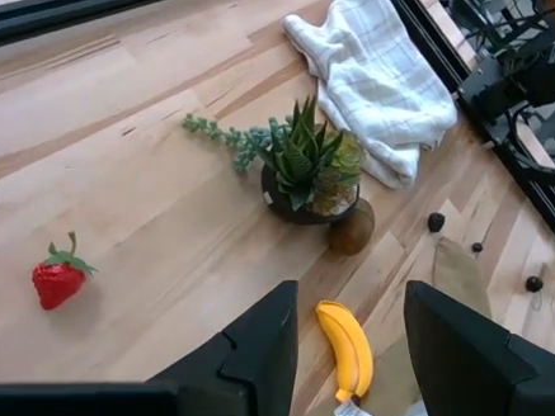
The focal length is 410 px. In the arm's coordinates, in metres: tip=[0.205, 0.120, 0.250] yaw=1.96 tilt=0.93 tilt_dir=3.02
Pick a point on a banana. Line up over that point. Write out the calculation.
Banana: pixel (342, 329)
Spot straight below the gripper: (143, 376)
Gap right in the image ≈ 0.172 m
Gap up in the image ≈ 0.051 m
Image right, in the arm's axes = (cos(yaw), sin(yaw)) = (cos(1.96), sin(1.96)) = (-0.379, 0.925)
Image up, in the arm's axes = (-sin(yaw), cos(yaw)) = (-0.925, -0.379)
Move = gap right · image right + gap up · image up = 0.172 · (-0.379, 0.925) + 0.051 · (-0.925, -0.379) = (-0.112, 0.140) m
Target = tip + move = (0.205, 0.120) + (-0.112, 0.140) = (0.093, 0.260) m
Length of the move = √((-0.112)² + 0.140²) = 0.179 m
Lined up to begin with (within 0.02 m)? 0.179 ≥ 0.02, so no
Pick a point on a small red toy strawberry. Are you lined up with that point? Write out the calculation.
Small red toy strawberry: pixel (60, 273)
Spot straight below the gripper: (143, 376)
Gap right in the image ≈ -0.072 m
Gap up in the image ≈ 0.063 m
Image right, in the arm's axes = (cos(yaw), sin(yaw)) = (cos(1.96), sin(1.96)) = (-0.379, 0.925)
Image up, in the arm's axes = (-sin(yaw), cos(yaw)) = (-0.925, -0.379)
Move = gap right · image right + gap up · image up = -0.072 · (-0.379, 0.925) + 0.063 · (-0.925, -0.379) = (-0.031, -0.090) m
Target = tip + move = (0.205, 0.120) + (-0.031, -0.090) = (0.174, 0.030) m
Length of the move = √((-0.031)² + (-0.090)²) = 0.095 m
Lined up (within 0.02 m)? 0.095 ≥ 0.02, so no
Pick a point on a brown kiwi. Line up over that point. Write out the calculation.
Brown kiwi: pixel (351, 231)
Spot straight below the gripper: (143, 376)
Gap right in the image ≈ 0.174 m
Gap up in the image ≈ 0.151 m
Image right, in the arm's axes = (cos(yaw), sin(yaw)) = (cos(1.96), sin(1.96)) = (-0.379, 0.925)
Image up, in the arm's axes = (-sin(yaw), cos(yaw)) = (-0.925, -0.379)
Move = gap right · image right + gap up · image up = 0.174 · (-0.379, 0.925) + 0.151 · (-0.925, -0.379) = (-0.206, 0.104) m
Target = tip + move = (0.205, 0.120) + (-0.206, 0.104) = (-0.001, 0.224) m
Length of the move = √((-0.206)² + 0.104²) = 0.231 m
Lined up to begin with (within 0.02 m)? 0.231 ≥ 0.02, so no
